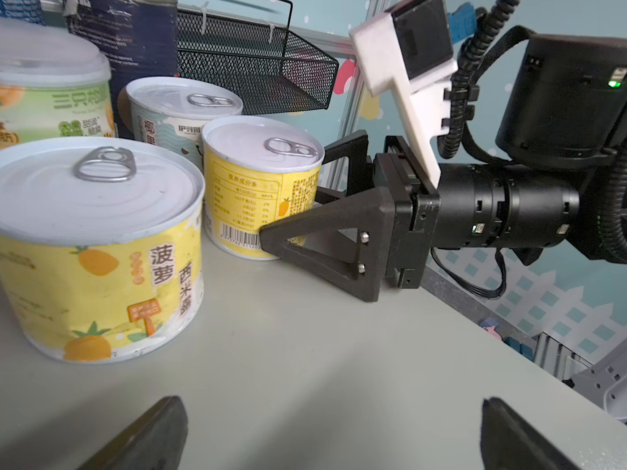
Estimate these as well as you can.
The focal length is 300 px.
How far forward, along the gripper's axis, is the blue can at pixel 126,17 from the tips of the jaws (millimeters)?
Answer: Approx. 191 millimeters.
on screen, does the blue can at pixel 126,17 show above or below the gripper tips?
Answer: Above.
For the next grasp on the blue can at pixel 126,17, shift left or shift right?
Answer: Left.
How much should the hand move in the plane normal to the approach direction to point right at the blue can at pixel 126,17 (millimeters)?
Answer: Left: 139 millimeters, up: 126 millimeters.
